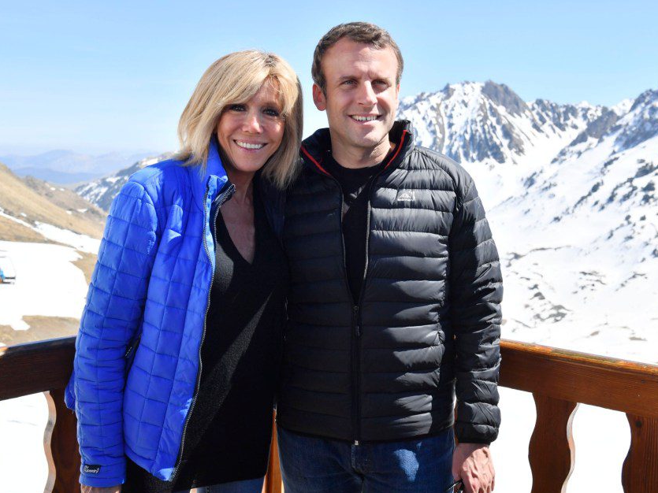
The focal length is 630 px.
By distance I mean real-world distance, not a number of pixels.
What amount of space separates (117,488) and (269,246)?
1.09 meters

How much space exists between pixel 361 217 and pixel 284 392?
0.82m

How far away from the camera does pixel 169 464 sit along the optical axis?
235 centimetres

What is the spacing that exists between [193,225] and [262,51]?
796 millimetres

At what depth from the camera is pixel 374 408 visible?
2547 mm

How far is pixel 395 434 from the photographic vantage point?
2.54 metres

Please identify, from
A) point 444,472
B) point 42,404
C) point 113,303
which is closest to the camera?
point 113,303

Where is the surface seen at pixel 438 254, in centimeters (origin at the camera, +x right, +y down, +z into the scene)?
(45, 3, 259)

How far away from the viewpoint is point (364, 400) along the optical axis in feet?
8.39

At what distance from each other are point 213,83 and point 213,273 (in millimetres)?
775

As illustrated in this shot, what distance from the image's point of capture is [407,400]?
2544 mm

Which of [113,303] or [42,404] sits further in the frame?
[42,404]

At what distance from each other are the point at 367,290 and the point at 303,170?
65 centimetres

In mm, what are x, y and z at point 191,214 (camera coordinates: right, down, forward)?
(-519, -120, 2377)

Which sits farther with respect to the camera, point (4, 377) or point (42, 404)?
point (42, 404)

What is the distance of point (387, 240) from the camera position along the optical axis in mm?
2571

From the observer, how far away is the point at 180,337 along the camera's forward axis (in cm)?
230

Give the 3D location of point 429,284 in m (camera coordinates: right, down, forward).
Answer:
(0.41, 0.16, 2.57)

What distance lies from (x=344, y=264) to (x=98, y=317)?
0.97m

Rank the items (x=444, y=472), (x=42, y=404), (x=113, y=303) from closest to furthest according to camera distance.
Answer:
(x=113, y=303), (x=444, y=472), (x=42, y=404)

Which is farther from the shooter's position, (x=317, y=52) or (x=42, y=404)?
(x=42, y=404)

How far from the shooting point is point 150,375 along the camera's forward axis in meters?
2.31

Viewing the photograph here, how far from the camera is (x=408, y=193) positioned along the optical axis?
8.64 ft
